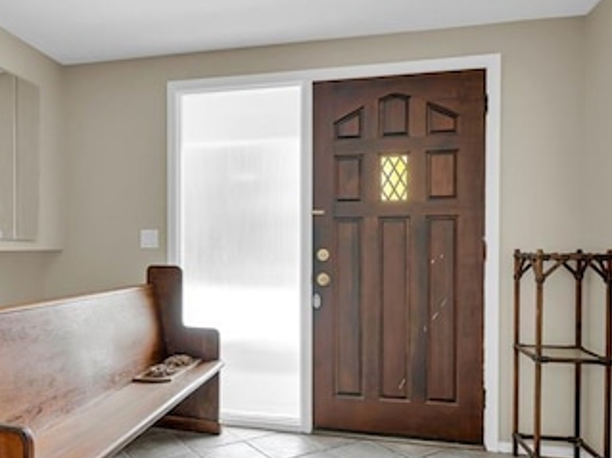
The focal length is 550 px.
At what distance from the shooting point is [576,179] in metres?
3.27

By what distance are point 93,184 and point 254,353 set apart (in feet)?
5.19

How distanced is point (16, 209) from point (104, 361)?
1.30 metres

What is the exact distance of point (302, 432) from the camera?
11.0 feet

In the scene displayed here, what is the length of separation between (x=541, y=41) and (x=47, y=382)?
3090 millimetres

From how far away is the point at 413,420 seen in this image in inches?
131

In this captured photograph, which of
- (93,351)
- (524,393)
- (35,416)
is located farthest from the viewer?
(524,393)

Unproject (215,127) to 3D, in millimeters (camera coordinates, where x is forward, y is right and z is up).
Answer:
(3578, -598, 655)

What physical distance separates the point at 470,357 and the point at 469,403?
0.87ft

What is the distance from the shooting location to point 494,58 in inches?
131

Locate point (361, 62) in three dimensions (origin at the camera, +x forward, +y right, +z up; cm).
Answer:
(343, 31, 99)

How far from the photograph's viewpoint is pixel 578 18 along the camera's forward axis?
3.31 metres

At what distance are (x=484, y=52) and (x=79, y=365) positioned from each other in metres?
2.74

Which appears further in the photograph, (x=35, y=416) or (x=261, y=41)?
(x=261, y=41)

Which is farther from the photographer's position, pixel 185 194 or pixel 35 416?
pixel 185 194

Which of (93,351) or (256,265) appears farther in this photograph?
(256,265)

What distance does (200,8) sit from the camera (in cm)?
297

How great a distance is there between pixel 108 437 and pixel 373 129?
2316 mm

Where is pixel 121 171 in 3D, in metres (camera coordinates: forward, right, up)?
(3.62, -1.25, 0.39)

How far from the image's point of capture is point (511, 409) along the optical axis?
322 centimetres

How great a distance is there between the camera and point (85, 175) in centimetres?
366

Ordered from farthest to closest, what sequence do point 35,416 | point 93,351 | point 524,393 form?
point 524,393, point 93,351, point 35,416

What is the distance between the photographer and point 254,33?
333cm
